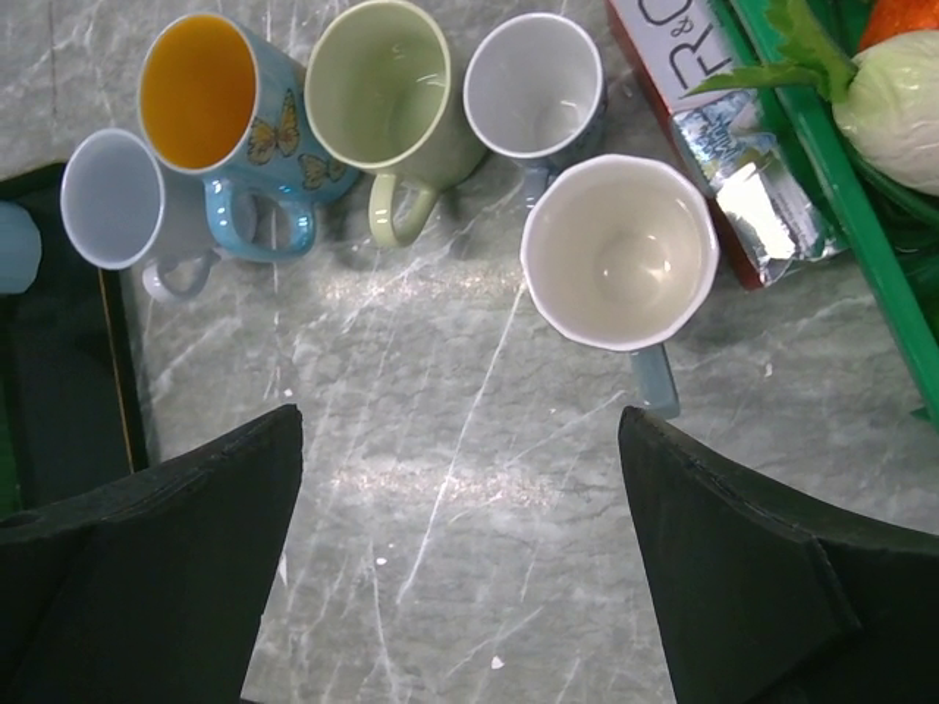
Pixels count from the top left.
Hauling the green mug at <383, 96> over to the butterfly mug at <220, 94>, which side of the green mug at <383, 96> is the leading side, left or right?
1: left
2: right
Answer: 1
Suppose the planner flips the frame vertically. Which side, right or left, holds the white mug at <621, 253>?
1: right
2: left
Answer: 1
Listing the white mug at <621, 253> and the green mug at <383, 96> by position from left to right, someone accidentally reversed the order. Which ended up first, the white mug at <621, 253> or the green mug at <383, 96>?
1: the white mug
2: the green mug
Answer: 1
